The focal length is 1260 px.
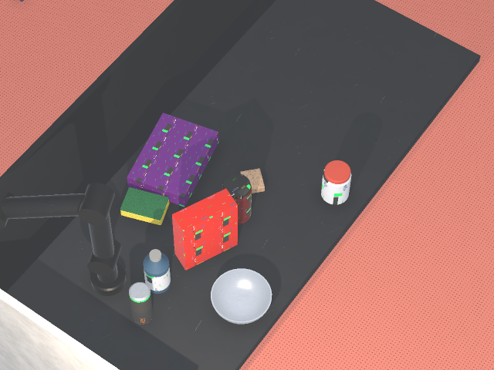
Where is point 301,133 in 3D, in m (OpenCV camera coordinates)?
(0.153, -0.144, 3.523)

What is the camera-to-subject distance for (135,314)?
10.337 ft

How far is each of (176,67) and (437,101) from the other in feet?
2.494

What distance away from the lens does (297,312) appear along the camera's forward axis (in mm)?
3910

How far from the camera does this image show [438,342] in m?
3.859

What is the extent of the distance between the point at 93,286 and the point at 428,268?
1243 millimetres

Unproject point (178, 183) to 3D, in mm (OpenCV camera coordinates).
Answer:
(-183, -5, 3368)

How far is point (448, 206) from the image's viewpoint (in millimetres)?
4129

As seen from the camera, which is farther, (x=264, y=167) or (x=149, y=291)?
(x=264, y=167)

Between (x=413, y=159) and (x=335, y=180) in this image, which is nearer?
(x=335, y=180)

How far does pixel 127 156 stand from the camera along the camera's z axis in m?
3.687

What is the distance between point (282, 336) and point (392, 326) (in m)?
0.344

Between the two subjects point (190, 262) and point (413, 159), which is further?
point (413, 159)

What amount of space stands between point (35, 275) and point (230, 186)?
559mm

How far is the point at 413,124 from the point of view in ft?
11.630

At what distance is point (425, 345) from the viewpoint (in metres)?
3.853

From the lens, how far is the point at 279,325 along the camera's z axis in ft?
12.743
